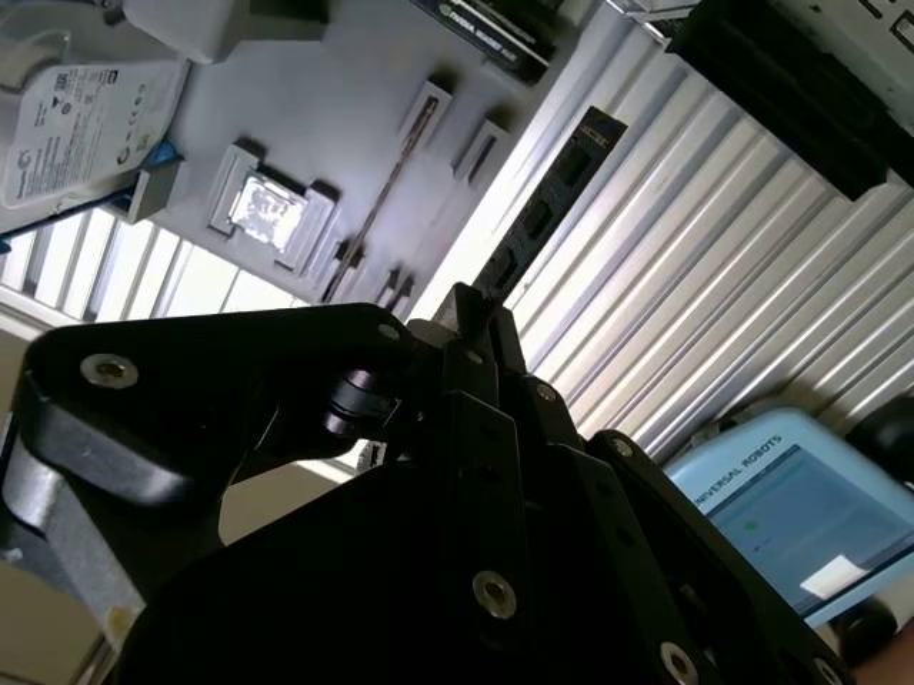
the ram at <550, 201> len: 53 mm
